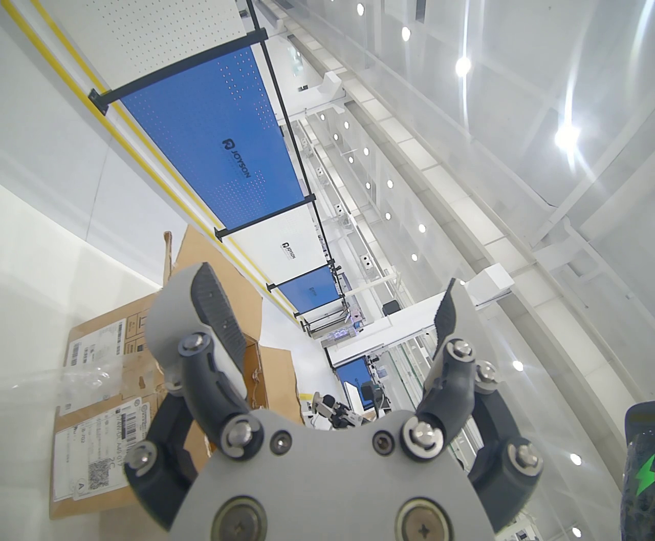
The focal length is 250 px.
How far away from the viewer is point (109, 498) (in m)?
0.21

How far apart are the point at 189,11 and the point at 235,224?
5.624 ft

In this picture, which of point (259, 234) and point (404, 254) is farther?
point (404, 254)

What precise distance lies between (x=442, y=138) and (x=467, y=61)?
1552 millimetres

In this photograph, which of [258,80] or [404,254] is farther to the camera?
[404,254]

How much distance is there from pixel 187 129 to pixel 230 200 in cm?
70.9

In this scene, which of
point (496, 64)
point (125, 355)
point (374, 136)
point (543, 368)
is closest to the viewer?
point (125, 355)

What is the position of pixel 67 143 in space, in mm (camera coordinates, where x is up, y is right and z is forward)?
(659, -1374, 1157)

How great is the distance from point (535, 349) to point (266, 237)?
5.71 m

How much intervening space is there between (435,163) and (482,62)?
2.13 metres

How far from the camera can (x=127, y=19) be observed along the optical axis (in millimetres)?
1212

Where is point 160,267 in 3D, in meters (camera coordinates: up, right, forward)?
(0.025, -1.132, 1.577)

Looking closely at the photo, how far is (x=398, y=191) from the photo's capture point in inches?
271.67

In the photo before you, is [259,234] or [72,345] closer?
[72,345]

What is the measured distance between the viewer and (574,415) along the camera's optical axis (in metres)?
4.31

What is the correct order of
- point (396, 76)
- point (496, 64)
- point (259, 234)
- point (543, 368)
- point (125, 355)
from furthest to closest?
point (396, 76)
point (543, 368)
point (496, 64)
point (259, 234)
point (125, 355)

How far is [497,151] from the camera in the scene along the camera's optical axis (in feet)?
14.46

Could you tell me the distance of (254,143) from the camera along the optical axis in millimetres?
2030

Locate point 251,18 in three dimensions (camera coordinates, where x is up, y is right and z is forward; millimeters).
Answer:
(1574, -506, 1422)

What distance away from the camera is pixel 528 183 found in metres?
4.10

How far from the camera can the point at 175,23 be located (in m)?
1.30

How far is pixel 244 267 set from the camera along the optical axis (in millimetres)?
3181

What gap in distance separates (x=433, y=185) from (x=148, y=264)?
566.7 centimetres
